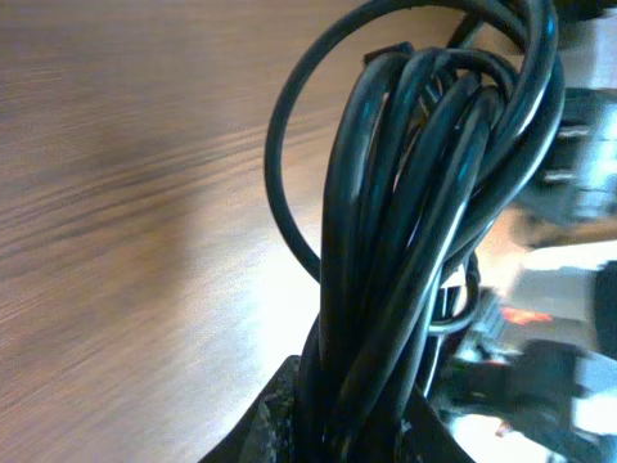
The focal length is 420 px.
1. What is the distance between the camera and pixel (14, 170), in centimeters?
26.9
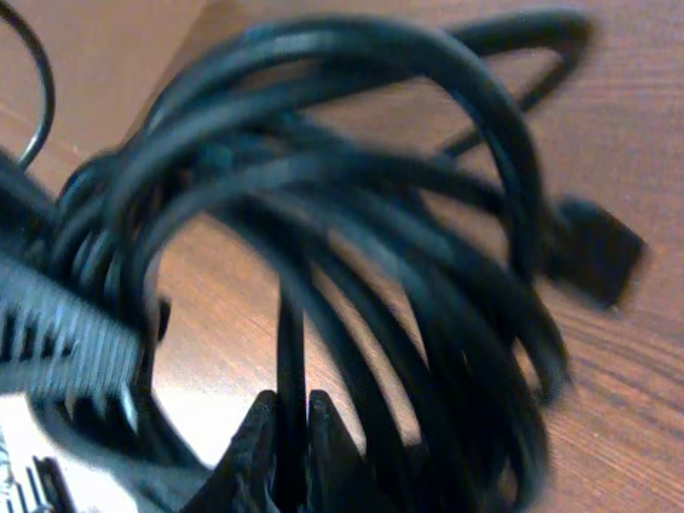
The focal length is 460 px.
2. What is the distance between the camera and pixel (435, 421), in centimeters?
10.1
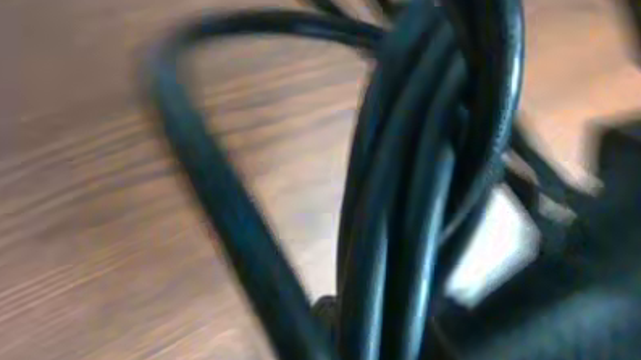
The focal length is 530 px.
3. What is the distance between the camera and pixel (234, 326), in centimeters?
27.1
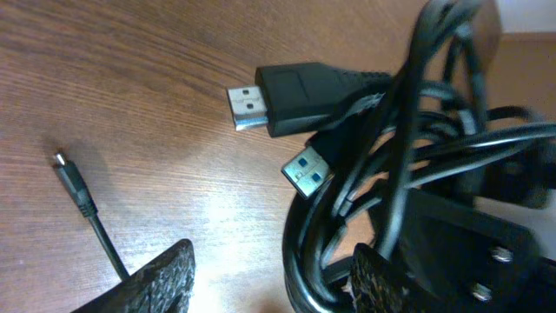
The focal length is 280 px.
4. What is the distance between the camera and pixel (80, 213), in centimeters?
19.2
